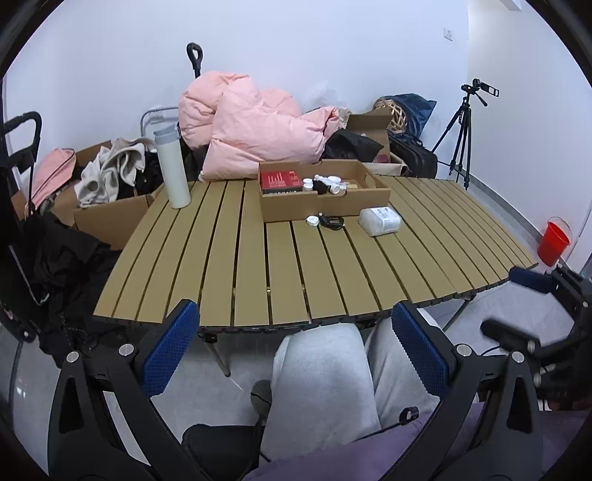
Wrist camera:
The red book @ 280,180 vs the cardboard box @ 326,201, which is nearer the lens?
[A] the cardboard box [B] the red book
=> [A] the cardboard box
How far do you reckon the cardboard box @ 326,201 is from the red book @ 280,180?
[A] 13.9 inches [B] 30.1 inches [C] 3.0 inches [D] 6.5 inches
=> [D] 6.5 inches
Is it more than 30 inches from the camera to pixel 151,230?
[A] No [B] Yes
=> [A] No
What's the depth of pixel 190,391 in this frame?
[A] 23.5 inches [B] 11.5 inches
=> [A] 23.5 inches
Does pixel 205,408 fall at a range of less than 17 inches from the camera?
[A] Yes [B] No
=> [B] No
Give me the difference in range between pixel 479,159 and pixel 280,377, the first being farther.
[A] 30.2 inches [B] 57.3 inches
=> [B] 57.3 inches
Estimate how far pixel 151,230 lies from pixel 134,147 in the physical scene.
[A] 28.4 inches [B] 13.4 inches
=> [B] 13.4 inches
